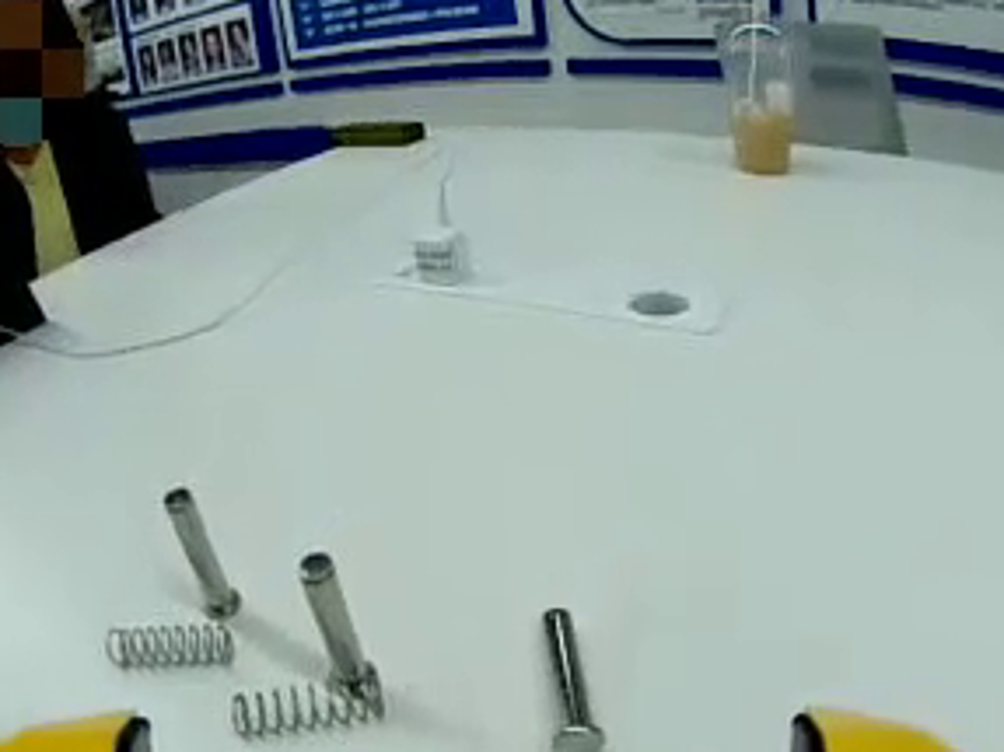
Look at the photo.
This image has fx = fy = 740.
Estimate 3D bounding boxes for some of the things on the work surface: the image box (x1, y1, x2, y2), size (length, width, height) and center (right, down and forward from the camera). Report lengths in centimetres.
metal pin: [301, 553, 378, 696], [1.2, 1.2, 5.6], [-5.3, 8.5, 23.0] cm

